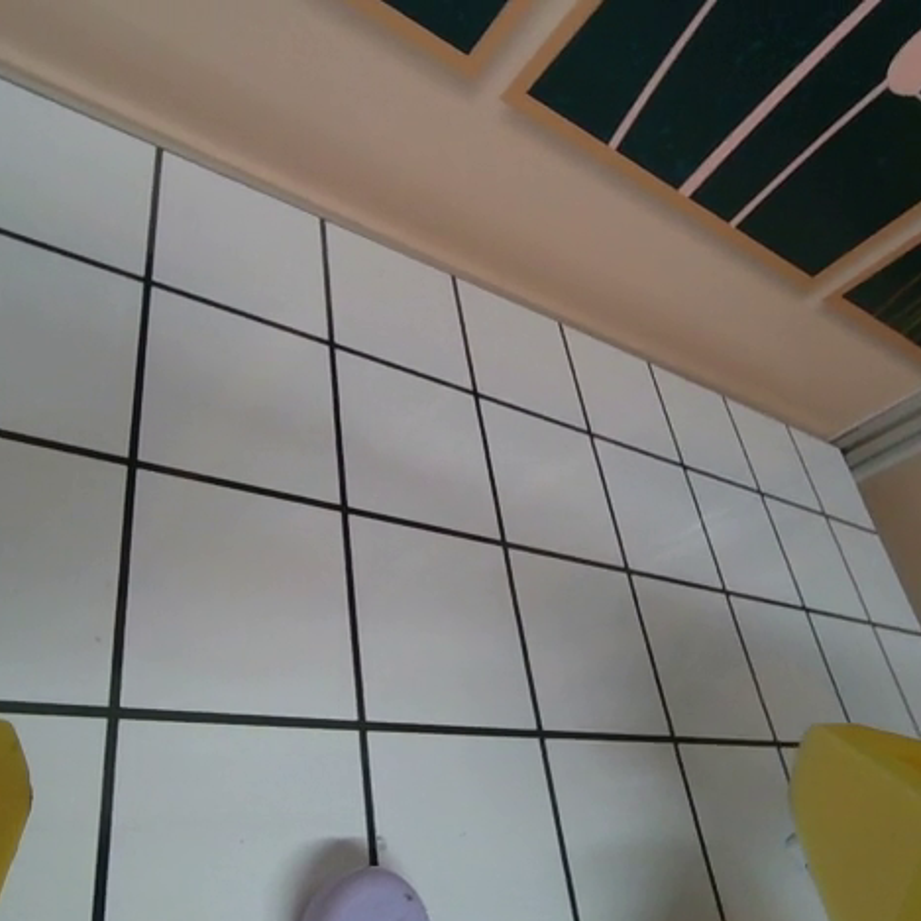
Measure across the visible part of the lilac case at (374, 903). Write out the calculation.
Physical span ≈ 4.4 cm
Endpoints: (297, 903), (423, 903)
Span in the image = 423 - 297 = 126 px
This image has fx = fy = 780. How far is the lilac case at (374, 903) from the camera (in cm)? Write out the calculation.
Distance = focal length · physical span / span in the image = 780 · 4.4 / 126 = 27.2 cm
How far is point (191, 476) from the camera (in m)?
0.327
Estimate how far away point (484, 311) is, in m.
0.520
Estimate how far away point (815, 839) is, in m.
0.088
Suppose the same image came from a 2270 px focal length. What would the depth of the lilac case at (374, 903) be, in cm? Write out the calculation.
Distance = focal length · physical span / span in the image = 2270 · 4.4 / 126 = 79.3 cm
